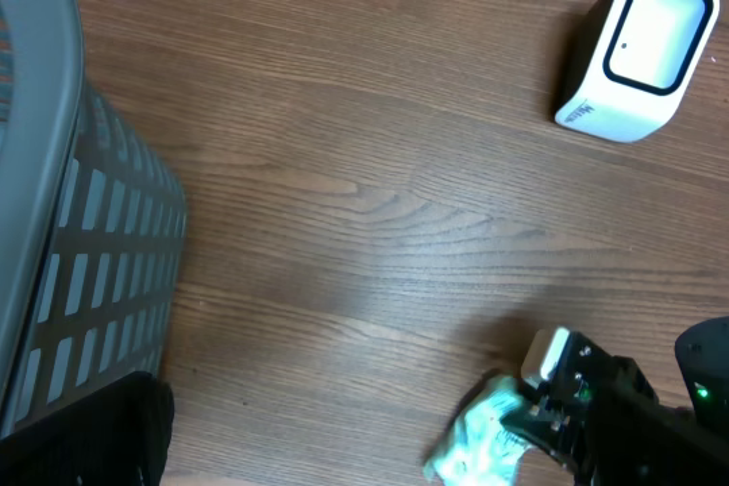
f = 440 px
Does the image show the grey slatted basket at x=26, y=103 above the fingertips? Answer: yes
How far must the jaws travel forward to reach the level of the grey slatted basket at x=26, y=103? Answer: 6.6 cm
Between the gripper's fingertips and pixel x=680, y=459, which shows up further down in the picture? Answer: pixel x=680, y=459
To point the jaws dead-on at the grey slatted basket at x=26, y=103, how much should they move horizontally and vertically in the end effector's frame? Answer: left: 10.5 cm, then up: 5.3 cm
